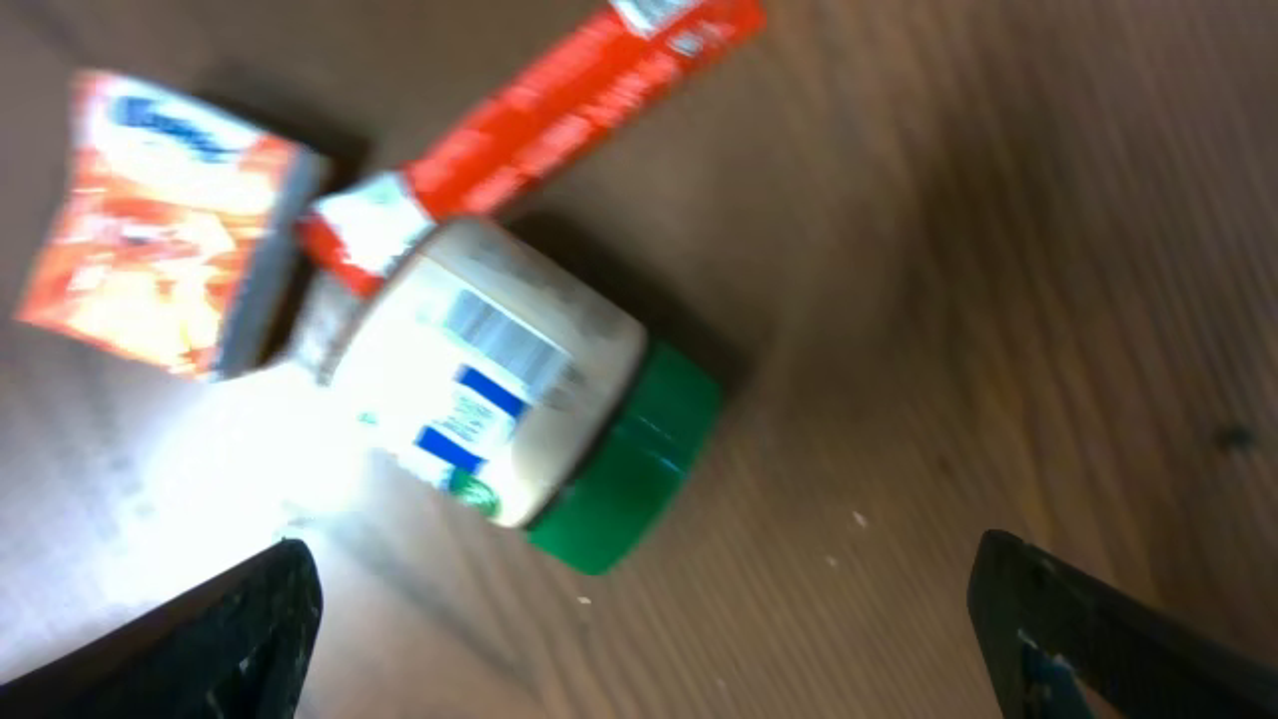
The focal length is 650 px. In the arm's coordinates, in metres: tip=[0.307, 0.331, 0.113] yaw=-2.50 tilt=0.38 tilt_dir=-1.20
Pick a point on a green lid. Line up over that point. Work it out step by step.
Green lid: pixel (606, 508)
Where the gripper would land: (607, 486)
Error right in the picture ≈ 0.000 m
Error up in the picture ≈ -0.006 m
Picture right, in the arm's axes = (cos(yaw), sin(yaw)) = (cos(-2.50), sin(-2.50)) = (-0.801, -0.598)
Picture up, in the arm's axes = (-sin(yaw), cos(yaw)) = (0.598, -0.801)
Move = error right * picture right + error up * picture up = 0.000 * (-0.801, -0.598) + (-0.006) * (0.598, -0.801) = (-0.004, 0.005) m
New position = tip + move = (0.307, 0.331) + (-0.004, 0.005) = (0.303, 0.336) m
Length of the move = sqrt((-0.004)^2 + 0.005^2) = 0.006 m
Lined up before moving (within 0.02 m)? 0.006 < 0.02, so yes
